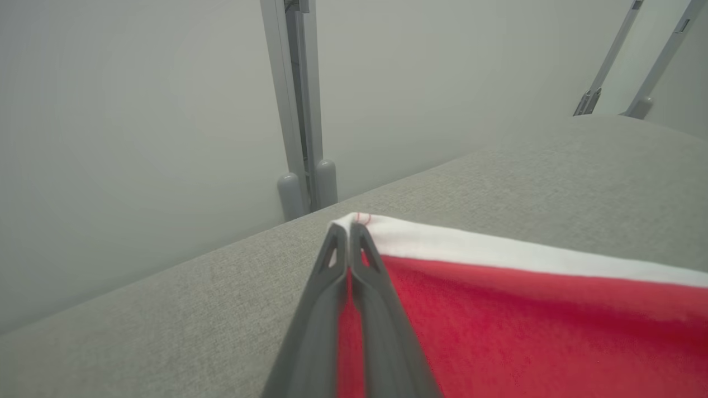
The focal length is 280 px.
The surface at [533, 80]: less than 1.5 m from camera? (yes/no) Yes
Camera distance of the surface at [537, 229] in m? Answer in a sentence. That's 0.217 m.
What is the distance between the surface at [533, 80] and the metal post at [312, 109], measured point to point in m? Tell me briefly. 0.573 m or so.
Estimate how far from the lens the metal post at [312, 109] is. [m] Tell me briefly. Somewhere near 0.419 m.
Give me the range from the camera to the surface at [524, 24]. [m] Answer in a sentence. The depth is 0.533 m.
